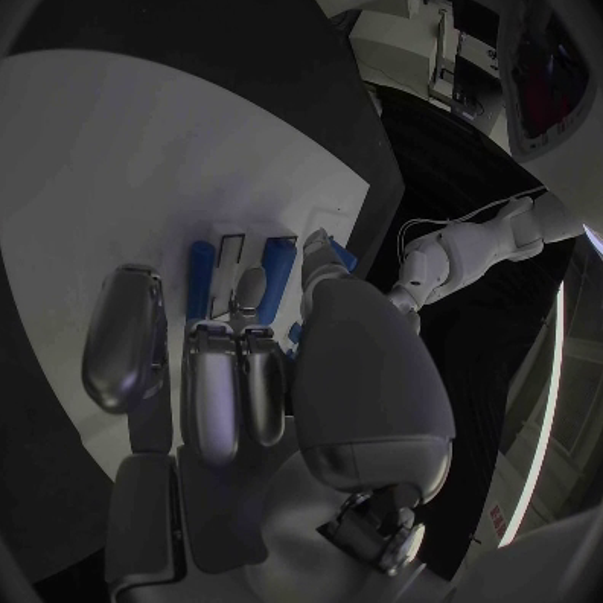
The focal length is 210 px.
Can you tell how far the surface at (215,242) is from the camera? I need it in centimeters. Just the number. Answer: 12.6
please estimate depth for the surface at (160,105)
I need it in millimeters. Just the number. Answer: 63
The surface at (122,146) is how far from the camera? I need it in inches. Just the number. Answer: 2.3
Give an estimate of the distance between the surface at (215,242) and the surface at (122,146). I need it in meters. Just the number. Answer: 0.075
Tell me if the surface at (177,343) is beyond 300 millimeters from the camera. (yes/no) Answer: No.
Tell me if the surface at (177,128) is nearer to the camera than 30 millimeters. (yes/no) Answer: No.
